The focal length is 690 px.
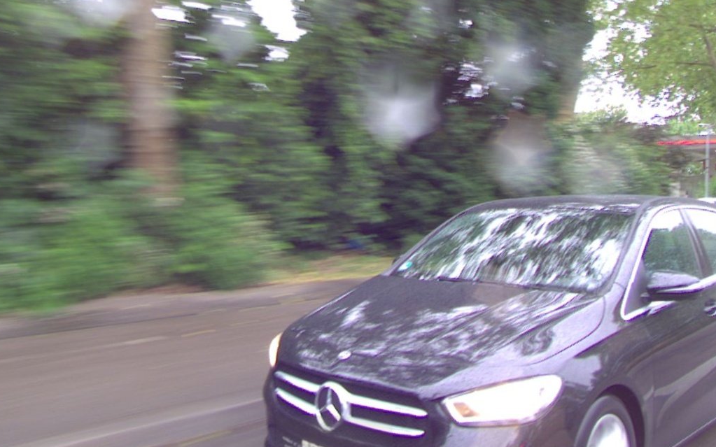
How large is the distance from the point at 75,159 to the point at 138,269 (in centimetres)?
253

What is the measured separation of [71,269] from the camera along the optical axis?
7.73 meters

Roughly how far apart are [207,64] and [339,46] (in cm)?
287

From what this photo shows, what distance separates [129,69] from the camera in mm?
9652

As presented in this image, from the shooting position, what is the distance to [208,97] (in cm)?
1030

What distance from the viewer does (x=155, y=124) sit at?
9723mm

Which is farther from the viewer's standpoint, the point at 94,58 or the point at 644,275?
the point at 94,58

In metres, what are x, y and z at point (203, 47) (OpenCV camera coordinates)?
(-2.22, -2.44, 9.73)

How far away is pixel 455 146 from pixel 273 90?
5274 mm

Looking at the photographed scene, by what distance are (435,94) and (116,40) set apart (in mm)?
7351

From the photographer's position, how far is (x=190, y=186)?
30.0 feet

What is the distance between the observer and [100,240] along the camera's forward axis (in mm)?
8039

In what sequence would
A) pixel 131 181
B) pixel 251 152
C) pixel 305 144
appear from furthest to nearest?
pixel 305 144, pixel 251 152, pixel 131 181

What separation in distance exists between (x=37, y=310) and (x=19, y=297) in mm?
639

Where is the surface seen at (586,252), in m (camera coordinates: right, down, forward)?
(1.92, 0.23, 6.15)

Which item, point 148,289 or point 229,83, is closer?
point 148,289

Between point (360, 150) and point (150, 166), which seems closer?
point (150, 166)

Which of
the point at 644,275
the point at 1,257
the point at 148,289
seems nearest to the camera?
the point at 644,275

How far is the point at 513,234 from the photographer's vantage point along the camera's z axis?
5590 mm

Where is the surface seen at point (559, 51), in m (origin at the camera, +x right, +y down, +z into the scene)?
(4.09, -3.40, 14.59)

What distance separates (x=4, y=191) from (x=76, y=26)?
2.64 meters

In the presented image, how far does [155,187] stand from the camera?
32.0 feet

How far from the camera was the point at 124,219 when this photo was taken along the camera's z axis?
27.4 ft
